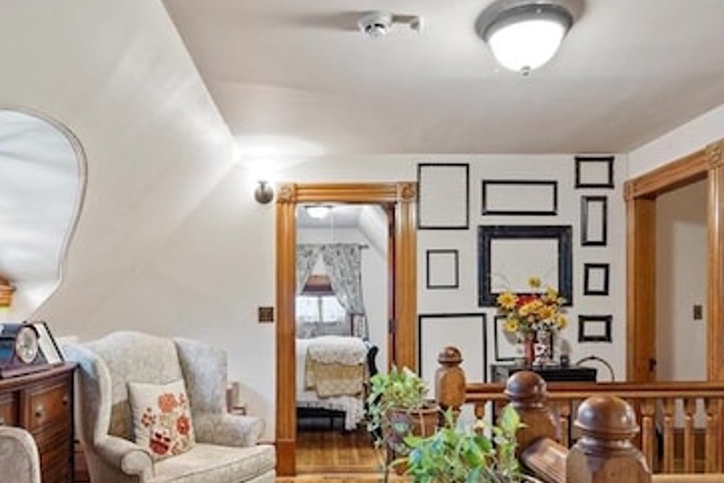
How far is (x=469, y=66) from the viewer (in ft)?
8.22

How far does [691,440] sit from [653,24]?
1.82 m

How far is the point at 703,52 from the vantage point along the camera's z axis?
8.08 ft

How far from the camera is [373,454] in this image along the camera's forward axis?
414 cm

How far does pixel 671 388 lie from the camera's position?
2.53 m

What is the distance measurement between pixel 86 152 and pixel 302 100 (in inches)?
42.5

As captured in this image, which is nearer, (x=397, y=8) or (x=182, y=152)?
(x=397, y=8)

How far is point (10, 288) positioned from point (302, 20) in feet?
7.43

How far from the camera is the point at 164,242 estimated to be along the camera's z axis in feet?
12.1

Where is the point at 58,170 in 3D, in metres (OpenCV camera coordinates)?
(-1.42, -0.32, 2.49)

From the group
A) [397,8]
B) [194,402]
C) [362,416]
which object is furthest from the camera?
[362,416]

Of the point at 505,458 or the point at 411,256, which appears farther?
the point at 411,256

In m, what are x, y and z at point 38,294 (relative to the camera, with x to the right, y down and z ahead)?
(-1.84, 0.31, 2.95)

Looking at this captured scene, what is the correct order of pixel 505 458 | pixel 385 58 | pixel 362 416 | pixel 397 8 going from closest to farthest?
pixel 505 458 → pixel 397 8 → pixel 385 58 → pixel 362 416

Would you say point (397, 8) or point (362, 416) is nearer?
point (397, 8)

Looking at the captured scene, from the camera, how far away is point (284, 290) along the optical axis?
3.75 meters

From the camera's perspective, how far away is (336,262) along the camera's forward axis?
7.62 metres

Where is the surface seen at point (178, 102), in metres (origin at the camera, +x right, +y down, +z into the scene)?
(-0.87, -0.63, 2.57)

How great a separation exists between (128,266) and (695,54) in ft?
10.8

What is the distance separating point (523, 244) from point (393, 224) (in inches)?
37.0

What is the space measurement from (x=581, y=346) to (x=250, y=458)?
253 cm

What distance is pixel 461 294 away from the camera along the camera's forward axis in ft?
12.7

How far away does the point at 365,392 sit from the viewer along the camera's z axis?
4.61 meters
